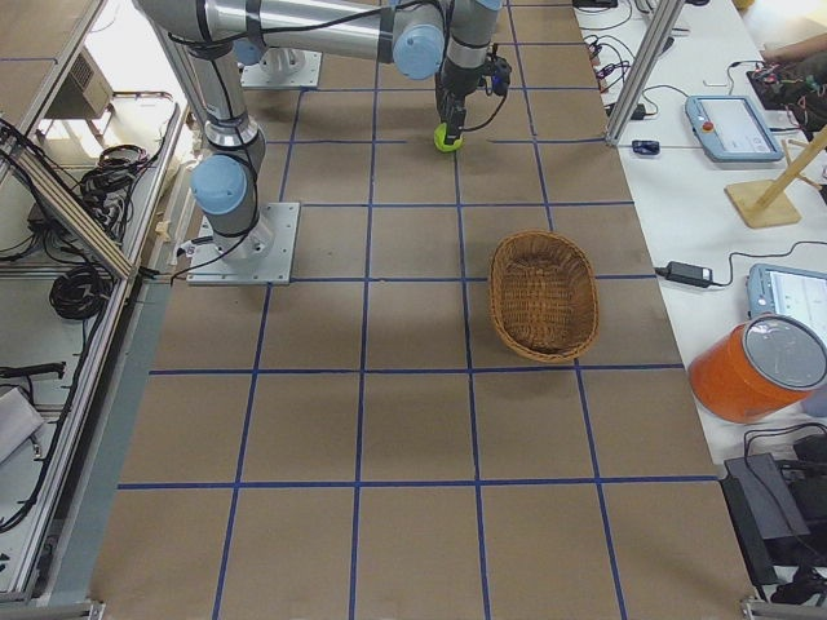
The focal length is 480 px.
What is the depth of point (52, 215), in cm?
159.4
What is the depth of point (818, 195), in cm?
140.5
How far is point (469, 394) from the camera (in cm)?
103.4
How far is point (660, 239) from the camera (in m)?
1.335
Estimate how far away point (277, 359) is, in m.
1.081
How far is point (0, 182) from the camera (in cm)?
135.9
